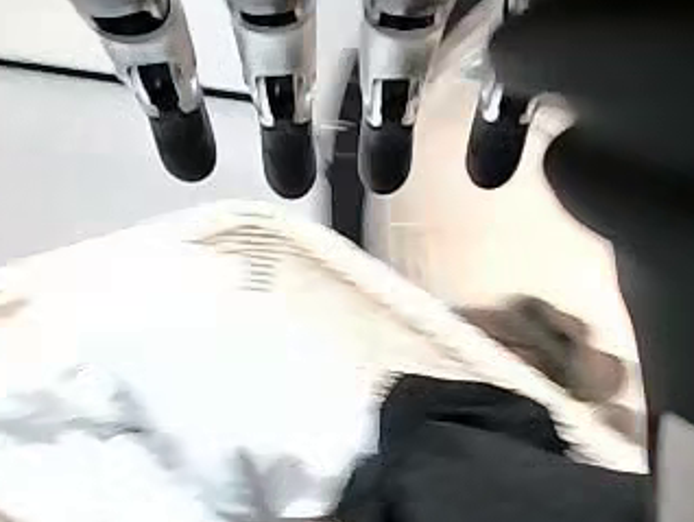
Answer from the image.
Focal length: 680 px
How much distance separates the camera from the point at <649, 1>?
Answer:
About 5.5 cm
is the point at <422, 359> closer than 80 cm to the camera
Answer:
Yes
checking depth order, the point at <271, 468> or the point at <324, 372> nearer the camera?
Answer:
The point at <271, 468>
